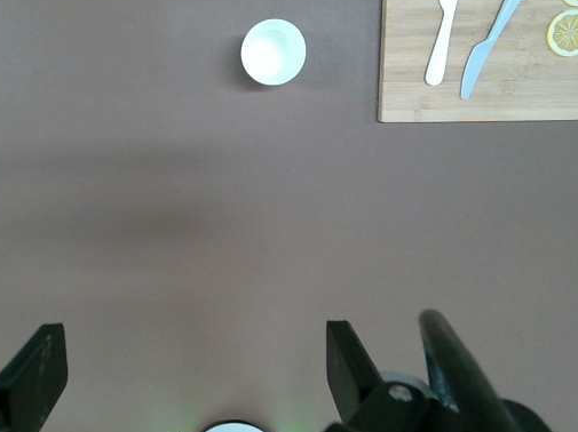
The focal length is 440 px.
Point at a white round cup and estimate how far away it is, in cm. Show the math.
Pixel: (274, 46)
Endpoints: (272, 18), (272, 85)
Size in pixels = 85 - 18 = 67 px
True size ~ 7.9 cm
Distance from the camera = focal length * true size / size in pixels = 440 * 7.9 / 67 = 51.9 cm
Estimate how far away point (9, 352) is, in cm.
68.7
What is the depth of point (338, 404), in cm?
13.3
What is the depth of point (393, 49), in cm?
58.4
